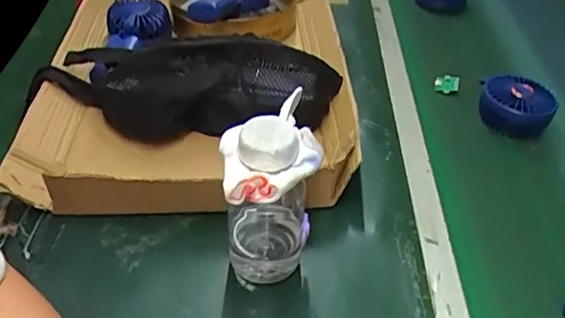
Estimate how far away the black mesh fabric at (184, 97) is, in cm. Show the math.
Endpoints: (25, 105), (339, 76)
Actual size ≈ 36.4 cm
Apparent size = sqrt((339 - 25)^2 + (105 - 76)^2) = 315 px
Focal length ≈ 530 px
Distance = focal length * actual size / apparent size = 530 * 36.4 / 315 = 61.2 cm
